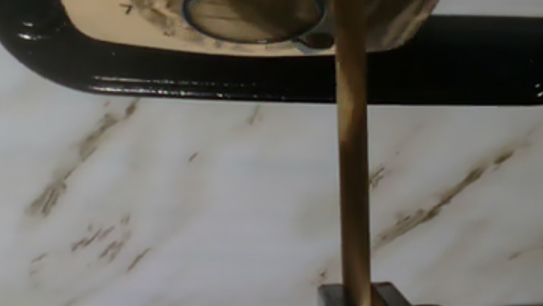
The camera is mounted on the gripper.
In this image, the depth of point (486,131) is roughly 0.38 m.
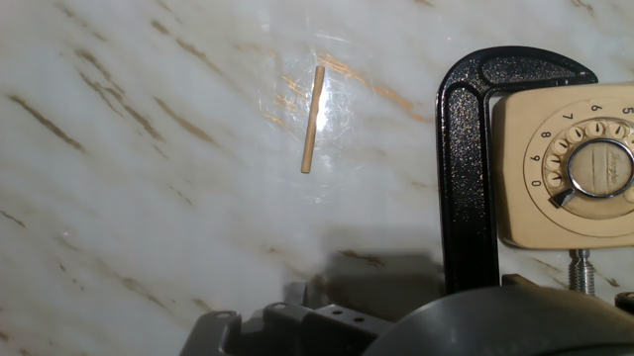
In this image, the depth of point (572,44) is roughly 0.42 m.
